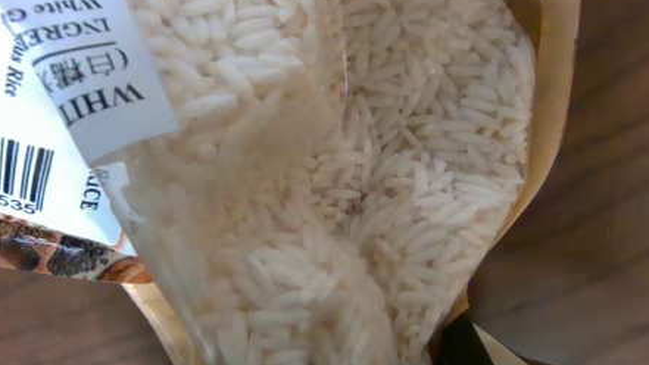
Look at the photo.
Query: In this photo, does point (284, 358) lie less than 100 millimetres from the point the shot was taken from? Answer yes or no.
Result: Yes
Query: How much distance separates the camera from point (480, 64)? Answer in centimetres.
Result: 7.7 centimetres
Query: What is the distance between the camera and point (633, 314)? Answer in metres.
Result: 0.091 metres
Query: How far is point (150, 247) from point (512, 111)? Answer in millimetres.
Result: 60 millimetres
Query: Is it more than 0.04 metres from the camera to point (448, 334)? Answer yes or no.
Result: Yes
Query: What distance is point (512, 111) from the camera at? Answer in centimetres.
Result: 7.7 centimetres
